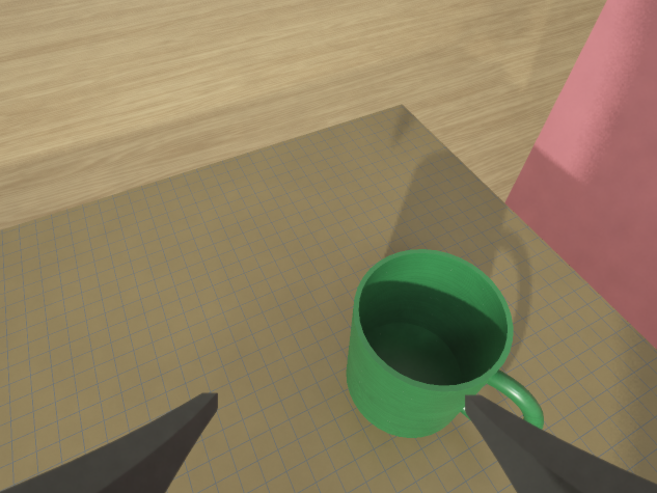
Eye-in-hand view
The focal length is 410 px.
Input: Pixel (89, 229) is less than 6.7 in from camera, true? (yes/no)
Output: No
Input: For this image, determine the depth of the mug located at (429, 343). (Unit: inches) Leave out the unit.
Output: 12.5
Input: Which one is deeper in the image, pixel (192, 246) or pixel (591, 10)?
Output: pixel (591, 10)
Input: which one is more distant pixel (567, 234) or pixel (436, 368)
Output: pixel (567, 234)
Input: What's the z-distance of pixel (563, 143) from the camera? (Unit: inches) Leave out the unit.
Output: 27.9
